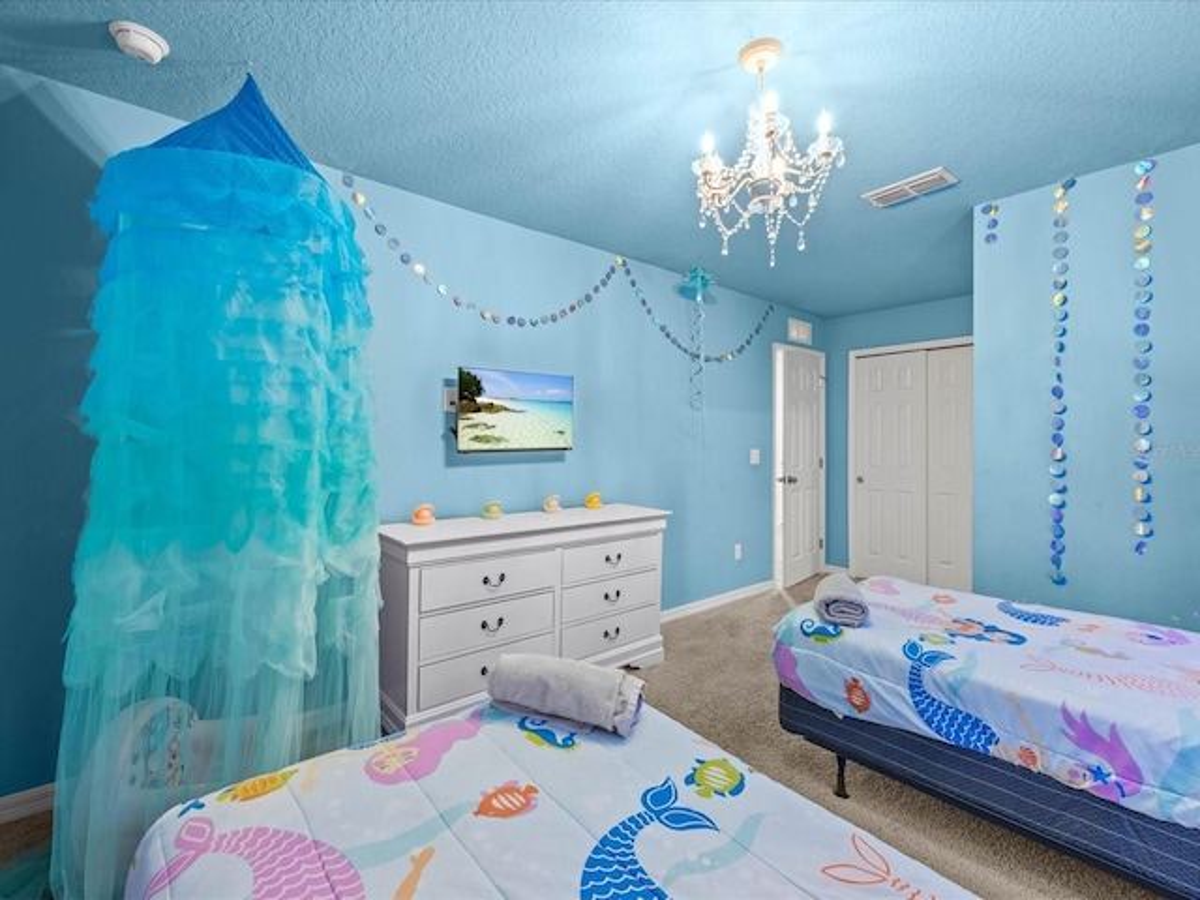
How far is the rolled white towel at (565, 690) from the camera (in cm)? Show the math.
Edge pixels: (490, 669), (640, 708)
Physical size ≈ 38.3 cm
Apparent size = √((640 - 490)² + (708 - 669)²) = 155 px
Focal length ≈ 540 px
Distance from the camera = focal length · physical size / apparent size = 540 · 38.3 / 155 = 133.4 cm
